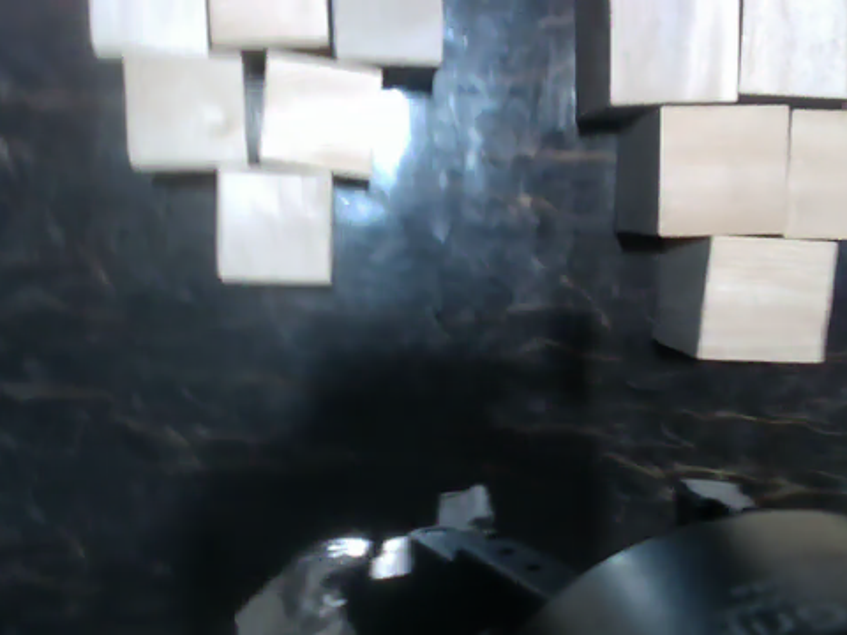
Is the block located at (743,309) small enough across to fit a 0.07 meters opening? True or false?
True
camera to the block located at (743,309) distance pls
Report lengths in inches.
14.8
